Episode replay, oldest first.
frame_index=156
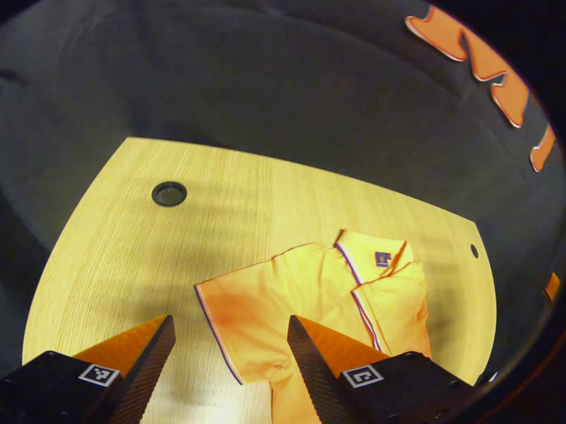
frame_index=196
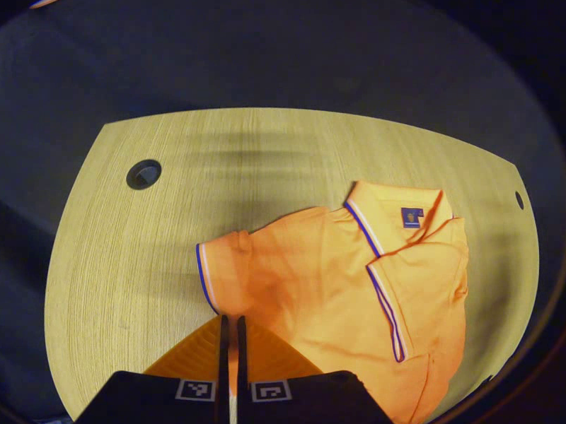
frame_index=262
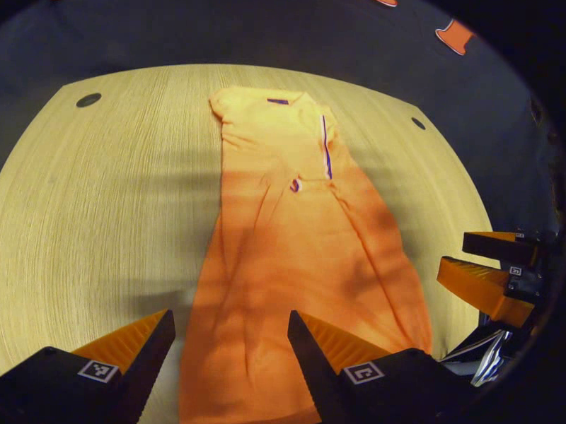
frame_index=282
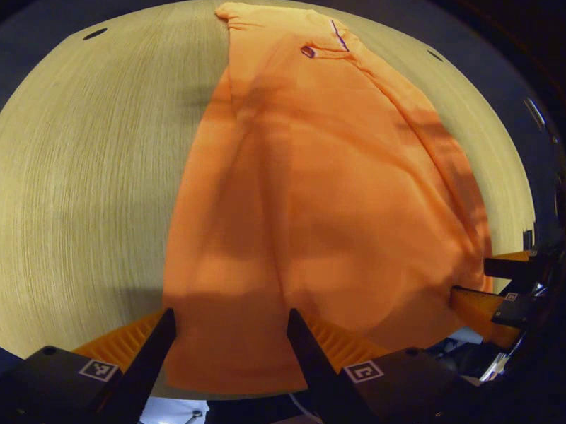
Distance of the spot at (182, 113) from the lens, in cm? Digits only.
16.0
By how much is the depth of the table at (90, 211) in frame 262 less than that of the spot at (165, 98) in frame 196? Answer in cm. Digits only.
10.3
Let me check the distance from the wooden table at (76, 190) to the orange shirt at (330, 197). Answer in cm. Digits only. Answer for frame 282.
20.5
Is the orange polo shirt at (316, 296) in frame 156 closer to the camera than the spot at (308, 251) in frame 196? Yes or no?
no
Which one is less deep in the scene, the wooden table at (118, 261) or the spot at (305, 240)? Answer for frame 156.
wooden table at (118, 261)
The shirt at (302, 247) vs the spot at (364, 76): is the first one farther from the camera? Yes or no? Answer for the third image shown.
no
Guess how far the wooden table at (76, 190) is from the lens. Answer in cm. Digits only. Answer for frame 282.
12.7
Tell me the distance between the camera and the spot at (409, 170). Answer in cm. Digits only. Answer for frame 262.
39.4
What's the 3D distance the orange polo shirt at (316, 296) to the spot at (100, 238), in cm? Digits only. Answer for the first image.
31.5
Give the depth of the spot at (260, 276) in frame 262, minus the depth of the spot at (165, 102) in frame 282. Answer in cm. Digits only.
5.8
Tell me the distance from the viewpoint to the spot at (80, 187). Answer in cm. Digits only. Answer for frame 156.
34.2
